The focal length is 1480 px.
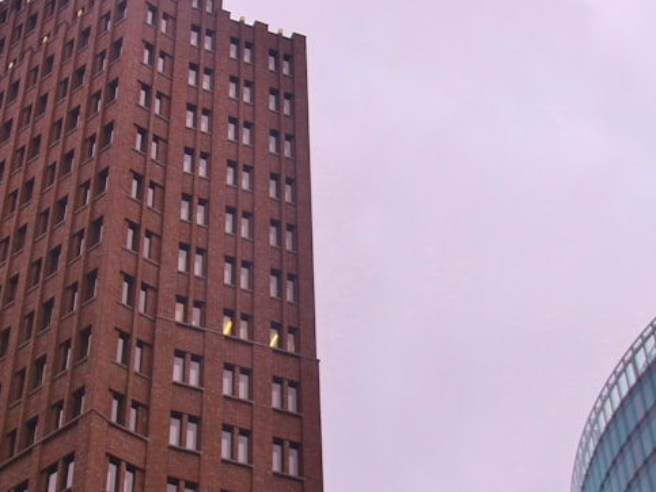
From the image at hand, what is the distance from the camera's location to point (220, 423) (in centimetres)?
7917

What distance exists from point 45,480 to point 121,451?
161 inches

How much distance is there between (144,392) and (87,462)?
286 inches

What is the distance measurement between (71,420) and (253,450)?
10022mm

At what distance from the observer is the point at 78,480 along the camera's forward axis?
71.3 metres

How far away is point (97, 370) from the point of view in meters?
76.6

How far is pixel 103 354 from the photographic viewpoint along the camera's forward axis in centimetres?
7774

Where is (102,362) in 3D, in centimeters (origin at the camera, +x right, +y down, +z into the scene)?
(-1184, 610, 7729)

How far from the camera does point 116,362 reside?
78376 millimetres

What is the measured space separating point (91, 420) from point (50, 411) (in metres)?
4.40

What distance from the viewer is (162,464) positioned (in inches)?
2960

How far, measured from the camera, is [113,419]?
75.5 metres

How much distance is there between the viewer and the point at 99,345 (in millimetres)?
77937

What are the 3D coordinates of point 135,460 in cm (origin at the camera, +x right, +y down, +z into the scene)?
(-976, 1084, 7446)

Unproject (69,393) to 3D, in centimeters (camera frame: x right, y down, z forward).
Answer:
(-1354, 773, 7710)

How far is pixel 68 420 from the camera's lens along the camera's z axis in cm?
7557
